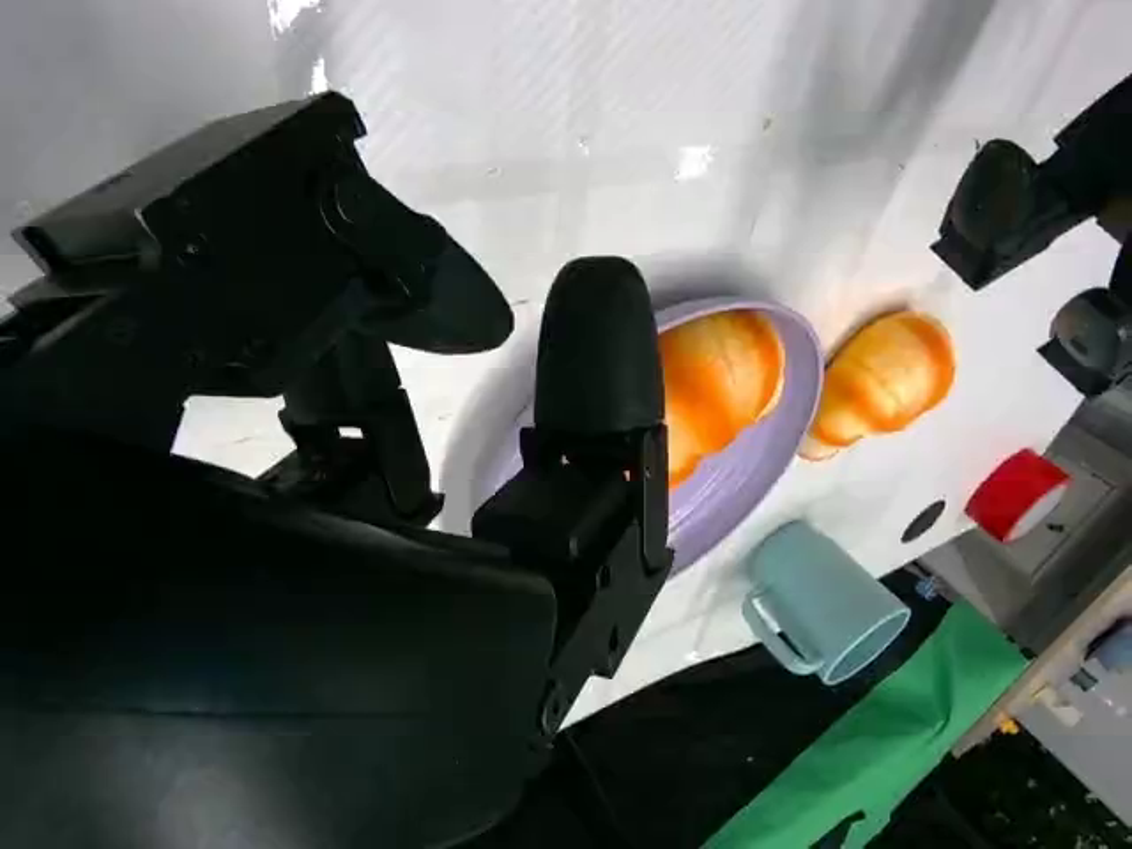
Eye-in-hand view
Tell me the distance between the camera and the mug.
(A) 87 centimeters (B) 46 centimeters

B

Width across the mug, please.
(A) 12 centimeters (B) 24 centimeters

A

